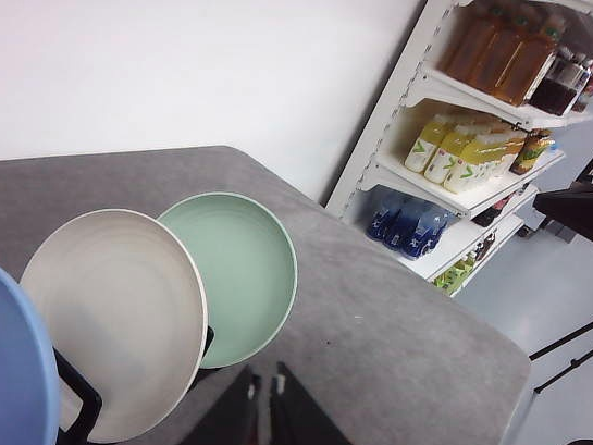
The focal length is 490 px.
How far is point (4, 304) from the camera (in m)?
0.325
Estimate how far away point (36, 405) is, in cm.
30.4
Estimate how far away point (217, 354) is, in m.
0.540
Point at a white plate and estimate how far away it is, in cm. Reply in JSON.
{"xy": [113, 283], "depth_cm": 46.3}
